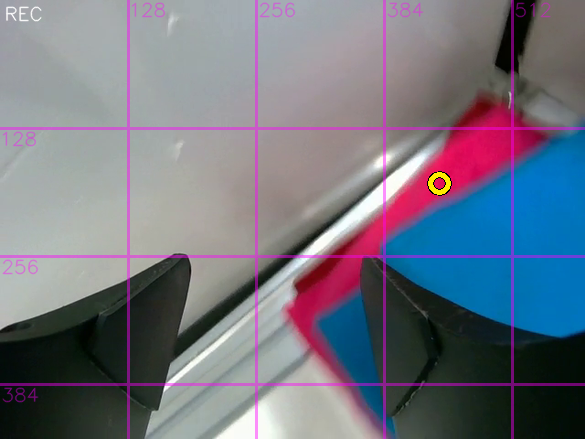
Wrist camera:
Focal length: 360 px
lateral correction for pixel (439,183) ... 0.096 meters to the right
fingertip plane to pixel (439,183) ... 0.071 meters
